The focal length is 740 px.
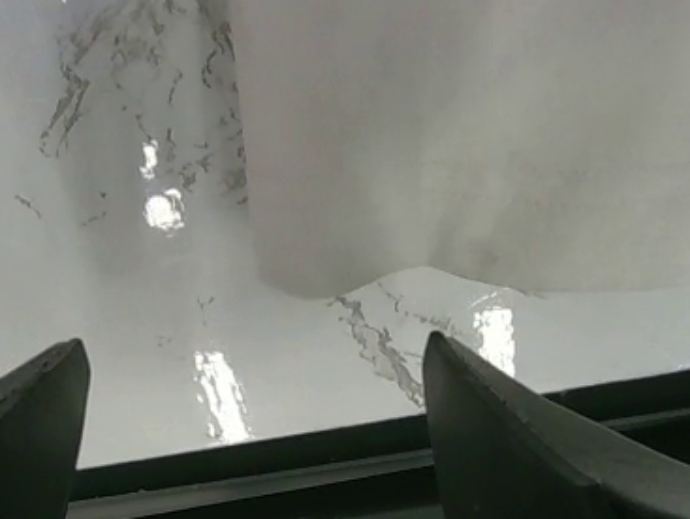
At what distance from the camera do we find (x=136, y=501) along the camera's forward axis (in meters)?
0.20

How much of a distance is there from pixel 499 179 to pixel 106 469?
0.13 m

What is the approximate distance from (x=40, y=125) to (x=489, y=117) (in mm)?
91

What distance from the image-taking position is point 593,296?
18.0 cm

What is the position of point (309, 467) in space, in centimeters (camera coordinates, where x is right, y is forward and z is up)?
(-1.0, 20.3, -5.7)

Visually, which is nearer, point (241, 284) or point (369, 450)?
point (241, 284)

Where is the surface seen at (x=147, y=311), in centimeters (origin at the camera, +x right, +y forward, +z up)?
(-4.7, 17.0, -1.2)

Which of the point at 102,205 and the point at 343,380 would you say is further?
the point at 343,380

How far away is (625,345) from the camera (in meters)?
0.19

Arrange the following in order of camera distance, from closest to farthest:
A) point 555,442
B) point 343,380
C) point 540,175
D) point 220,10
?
point 555,442 < point 220,10 < point 540,175 < point 343,380

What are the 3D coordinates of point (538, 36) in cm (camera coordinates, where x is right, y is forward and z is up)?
(3.7, 14.6, 4.3)

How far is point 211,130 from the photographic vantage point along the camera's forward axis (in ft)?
0.49

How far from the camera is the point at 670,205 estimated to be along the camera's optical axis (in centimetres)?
17.0

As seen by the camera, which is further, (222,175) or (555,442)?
(222,175)

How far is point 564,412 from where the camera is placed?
0.348 feet

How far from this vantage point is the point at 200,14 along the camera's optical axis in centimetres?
13.6

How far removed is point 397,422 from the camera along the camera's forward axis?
196mm

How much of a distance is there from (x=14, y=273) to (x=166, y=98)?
0.182 ft

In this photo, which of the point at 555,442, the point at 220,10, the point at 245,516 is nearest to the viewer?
the point at 555,442

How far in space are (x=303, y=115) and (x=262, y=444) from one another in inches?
3.65

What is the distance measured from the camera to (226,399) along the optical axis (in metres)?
0.19

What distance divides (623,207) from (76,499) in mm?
161
